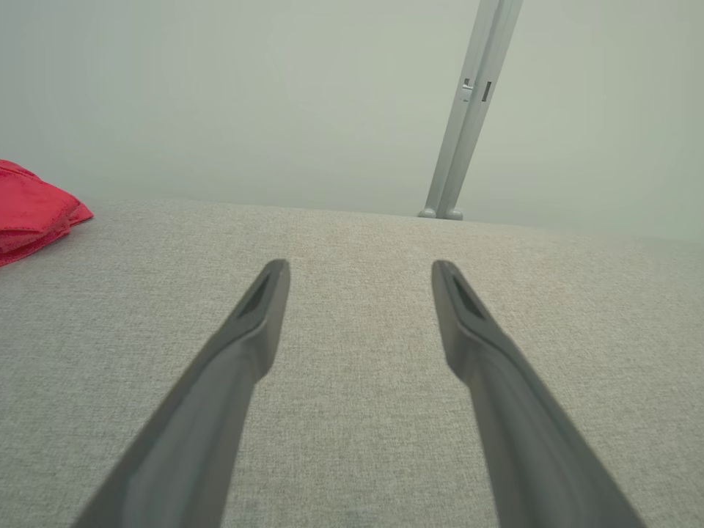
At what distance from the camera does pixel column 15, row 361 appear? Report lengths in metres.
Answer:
0.206 m
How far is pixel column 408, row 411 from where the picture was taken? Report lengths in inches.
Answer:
8.5 in
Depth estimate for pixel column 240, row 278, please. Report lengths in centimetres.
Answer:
29.2 cm
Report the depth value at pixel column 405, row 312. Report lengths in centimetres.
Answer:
28.4 cm
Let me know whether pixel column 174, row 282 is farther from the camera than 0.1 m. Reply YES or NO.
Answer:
YES
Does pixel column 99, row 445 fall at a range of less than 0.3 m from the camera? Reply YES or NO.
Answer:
YES
